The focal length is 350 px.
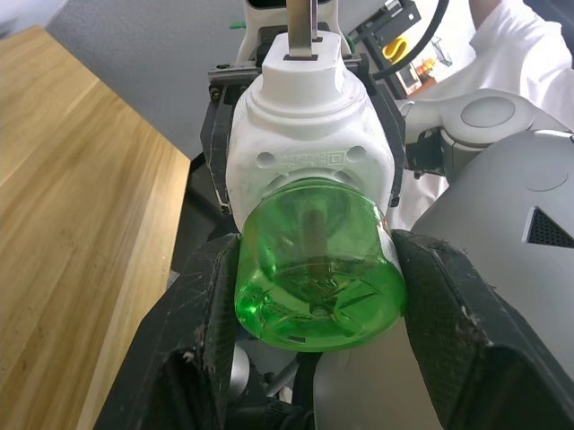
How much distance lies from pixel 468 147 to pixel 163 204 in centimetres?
38.0

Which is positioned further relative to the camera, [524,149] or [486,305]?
[524,149]

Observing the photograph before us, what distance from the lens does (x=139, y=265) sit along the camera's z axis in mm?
399

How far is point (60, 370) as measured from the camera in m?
0.28

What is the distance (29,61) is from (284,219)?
1.675 ft

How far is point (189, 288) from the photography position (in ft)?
0.23

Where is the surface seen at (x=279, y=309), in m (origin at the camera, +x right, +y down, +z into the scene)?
(-0.001, 0.021, 0.081)

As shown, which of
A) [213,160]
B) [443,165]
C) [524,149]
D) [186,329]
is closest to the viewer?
[186,329]

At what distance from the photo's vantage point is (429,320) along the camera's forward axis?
0.07 meters

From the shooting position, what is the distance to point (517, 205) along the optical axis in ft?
0.69

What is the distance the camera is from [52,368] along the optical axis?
0.27 meters

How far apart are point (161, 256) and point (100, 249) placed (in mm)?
78

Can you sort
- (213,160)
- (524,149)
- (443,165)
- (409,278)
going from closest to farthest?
1. (409,278)
2. (213,160)
3. (524,149)
4. (443,165)

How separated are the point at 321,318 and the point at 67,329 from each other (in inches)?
11.68

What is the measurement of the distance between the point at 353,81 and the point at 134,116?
53.5 cm

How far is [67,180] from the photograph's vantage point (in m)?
0.38

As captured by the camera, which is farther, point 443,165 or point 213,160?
point 443,165

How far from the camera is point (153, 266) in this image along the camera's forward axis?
16.23 inches

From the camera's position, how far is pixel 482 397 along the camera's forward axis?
0.06 m

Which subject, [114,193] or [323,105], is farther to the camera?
[114,193]

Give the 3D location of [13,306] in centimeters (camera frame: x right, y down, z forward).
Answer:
(-20.9, 7.0, 27.6)

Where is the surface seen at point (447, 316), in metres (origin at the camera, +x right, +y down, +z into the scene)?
(0.031, 0.019, 0.066)

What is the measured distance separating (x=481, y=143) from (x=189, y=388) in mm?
279
